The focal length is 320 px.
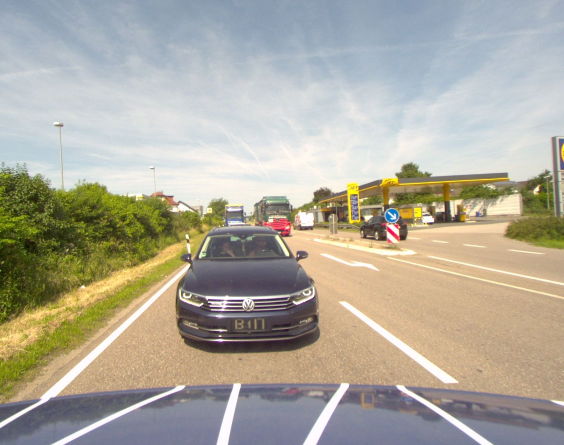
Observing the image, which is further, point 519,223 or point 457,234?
point 457,234

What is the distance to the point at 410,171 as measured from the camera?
8494 centimetres

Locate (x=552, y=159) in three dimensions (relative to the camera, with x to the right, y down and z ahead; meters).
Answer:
(16.26, -3.83, 22.24)

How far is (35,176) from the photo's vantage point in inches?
388

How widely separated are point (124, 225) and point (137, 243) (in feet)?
5.95

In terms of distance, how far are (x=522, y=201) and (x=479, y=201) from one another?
6.00 meters

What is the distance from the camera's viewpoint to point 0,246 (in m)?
6.28

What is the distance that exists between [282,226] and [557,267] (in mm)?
21407

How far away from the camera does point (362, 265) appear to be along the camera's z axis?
11.6 metres

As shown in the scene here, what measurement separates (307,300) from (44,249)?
31.5ft

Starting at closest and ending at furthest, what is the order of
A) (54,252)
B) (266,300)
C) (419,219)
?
(266,300) → (54,252) → (419,219)

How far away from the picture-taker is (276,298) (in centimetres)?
372

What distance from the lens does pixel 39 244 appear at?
930cm

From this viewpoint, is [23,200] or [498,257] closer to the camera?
[23,200]

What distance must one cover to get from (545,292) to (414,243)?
43.2 feet

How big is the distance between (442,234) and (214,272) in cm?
2643

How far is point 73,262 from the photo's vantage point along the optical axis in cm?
961

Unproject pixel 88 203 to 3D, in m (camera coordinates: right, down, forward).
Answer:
(-8.57, -0.85, 12.94)

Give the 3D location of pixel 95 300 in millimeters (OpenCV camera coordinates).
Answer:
(-4319, 1780, 6734)

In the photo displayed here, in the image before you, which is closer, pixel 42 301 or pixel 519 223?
pixel 42 301

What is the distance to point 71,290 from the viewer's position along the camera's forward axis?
28.5 ft

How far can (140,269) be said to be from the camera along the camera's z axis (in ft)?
41.6

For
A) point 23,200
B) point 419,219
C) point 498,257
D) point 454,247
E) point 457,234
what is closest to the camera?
point 23,200
